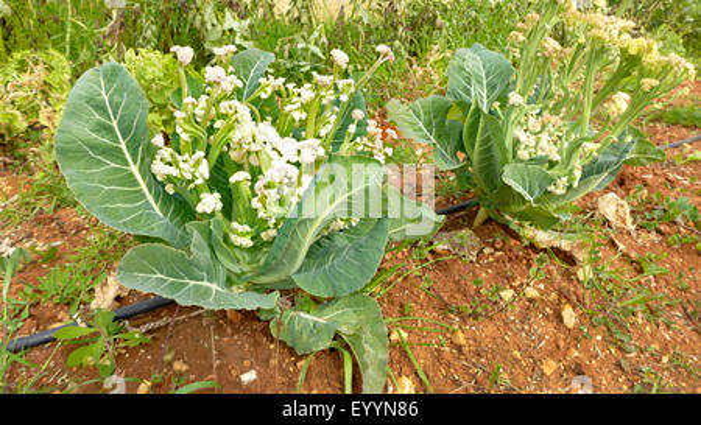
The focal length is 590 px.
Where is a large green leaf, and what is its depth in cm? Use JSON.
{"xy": [116, 158], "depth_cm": 90.0}
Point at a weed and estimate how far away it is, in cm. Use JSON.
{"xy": [98, 343], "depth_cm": 90.7}
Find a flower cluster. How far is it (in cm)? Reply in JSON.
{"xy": [257, 145], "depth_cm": 87.5}
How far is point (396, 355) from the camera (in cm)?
99.4
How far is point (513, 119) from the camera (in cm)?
112.0
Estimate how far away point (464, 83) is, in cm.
126.3
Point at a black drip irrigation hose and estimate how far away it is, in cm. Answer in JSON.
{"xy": [117, 316], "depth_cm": 100.6}
